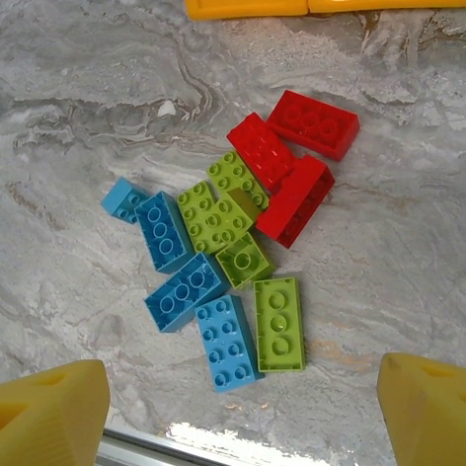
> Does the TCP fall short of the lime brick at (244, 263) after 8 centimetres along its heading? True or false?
true
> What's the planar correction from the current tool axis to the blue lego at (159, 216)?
To line the gripper up with the blue lego at (159, 216) in its own frame, it should move 6.9 centimetres to the left and 6.2 centimetres down.
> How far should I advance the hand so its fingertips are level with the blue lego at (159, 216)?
Around 24.0 centimetres to go.
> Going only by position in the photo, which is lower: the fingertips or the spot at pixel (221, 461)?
In the photo, the spot at pixel (221, 461) appears lower than the fingertips.
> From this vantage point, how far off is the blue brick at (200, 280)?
It's 30.6 centimetres away.
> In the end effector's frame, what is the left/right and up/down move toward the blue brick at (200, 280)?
Go 3.0 centimetres to the left and 9.5 centimetres down.
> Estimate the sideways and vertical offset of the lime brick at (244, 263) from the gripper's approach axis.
The in-plane displacement from the gripper axis to the lime brick at (244, 263) amounts to 0.4 centimetres to the right and 7.7 centimetres down.
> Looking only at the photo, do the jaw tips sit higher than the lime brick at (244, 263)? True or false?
False.
